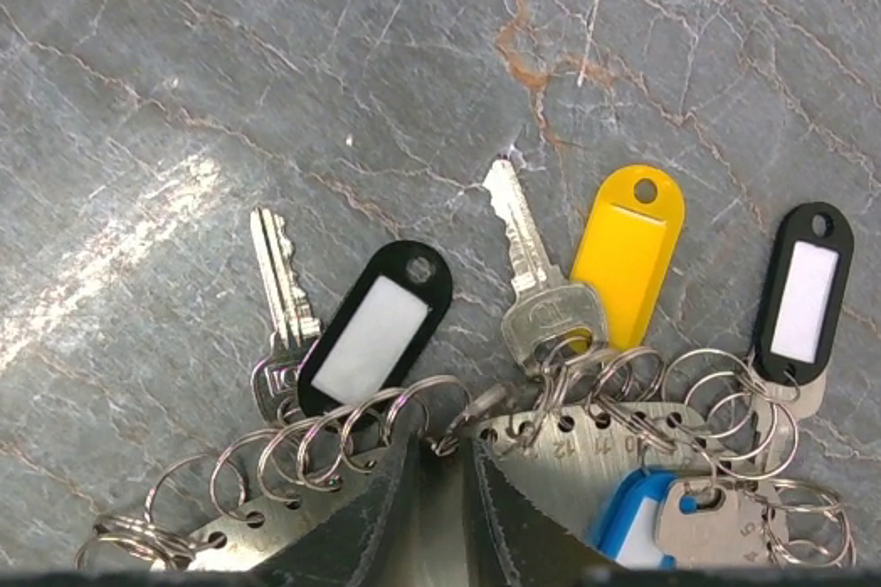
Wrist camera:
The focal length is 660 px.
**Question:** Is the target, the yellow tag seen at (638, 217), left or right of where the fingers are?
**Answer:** right

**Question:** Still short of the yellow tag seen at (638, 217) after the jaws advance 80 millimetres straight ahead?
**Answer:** No

